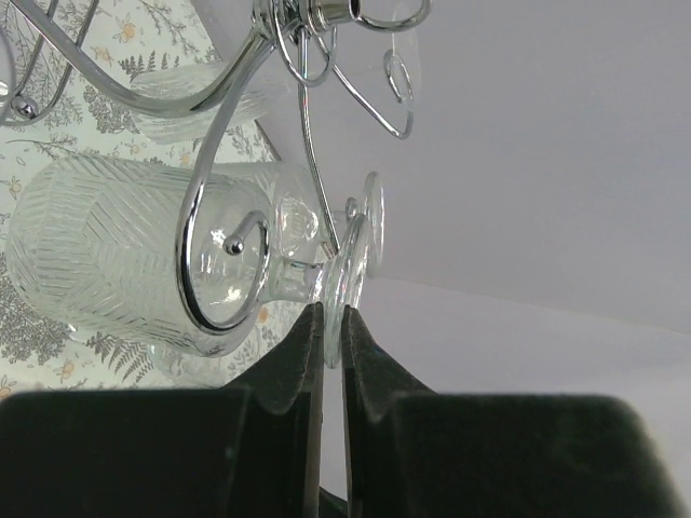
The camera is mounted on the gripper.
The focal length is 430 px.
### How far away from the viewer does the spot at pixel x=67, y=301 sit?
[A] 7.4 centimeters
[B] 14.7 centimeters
[B]

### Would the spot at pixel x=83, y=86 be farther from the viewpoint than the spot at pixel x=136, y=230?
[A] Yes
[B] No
[A]

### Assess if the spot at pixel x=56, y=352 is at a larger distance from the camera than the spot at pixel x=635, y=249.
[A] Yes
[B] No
[B]

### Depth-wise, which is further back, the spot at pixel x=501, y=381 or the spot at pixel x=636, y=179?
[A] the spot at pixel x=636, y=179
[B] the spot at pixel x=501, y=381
[B]

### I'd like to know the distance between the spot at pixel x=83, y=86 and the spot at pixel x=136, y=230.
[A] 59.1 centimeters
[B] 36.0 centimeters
[B]

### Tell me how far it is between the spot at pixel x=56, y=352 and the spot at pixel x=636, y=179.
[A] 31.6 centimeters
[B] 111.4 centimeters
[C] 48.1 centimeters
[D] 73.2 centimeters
[D]

